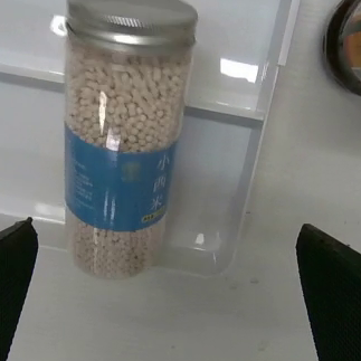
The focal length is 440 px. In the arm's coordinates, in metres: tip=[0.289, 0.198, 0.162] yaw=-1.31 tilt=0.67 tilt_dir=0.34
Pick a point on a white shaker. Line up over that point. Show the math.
White shaker: pixel (125, 134)
Where the gripper would land: (188, 163)
Error right in the image ≈ -0.024 m
Error up in the image ≈ 0.028 m
Image right, in the arm's axes = (cos(yaw), sin(yaw)) = (cos(-1.31), sin(-1.31)) = (0.258, -0.966)
Image up, in the arm's axes = (-sin(yaw), cos(yaw)) = (0.966, 0.258)
Move = error right × image right + error up × image up = -0.024 × (0.258, -0.966) + 0.028 × (0.966, 0.258) = (0.021, 0.030) m
New position = tip + move = (0.289, 0.198) + (0.021, 0.030) = (0.310, 0.228) m
Distance to move = √(0.021² + 0.030²) = 0.037 m
Lined up already (within 0.02 m)? 0.037 ≥ 0.02, so no
